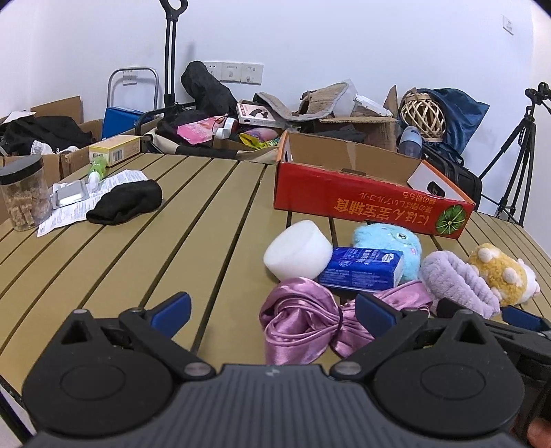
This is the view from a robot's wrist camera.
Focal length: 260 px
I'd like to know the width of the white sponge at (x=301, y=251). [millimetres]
57 mm

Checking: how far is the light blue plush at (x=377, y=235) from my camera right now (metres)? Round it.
0.28 m

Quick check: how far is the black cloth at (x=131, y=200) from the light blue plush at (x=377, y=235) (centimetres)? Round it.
32 cm

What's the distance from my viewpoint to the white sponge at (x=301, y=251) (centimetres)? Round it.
22 cm

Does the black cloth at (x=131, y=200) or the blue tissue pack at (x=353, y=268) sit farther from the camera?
the black cloth

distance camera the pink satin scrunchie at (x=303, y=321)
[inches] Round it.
7 in

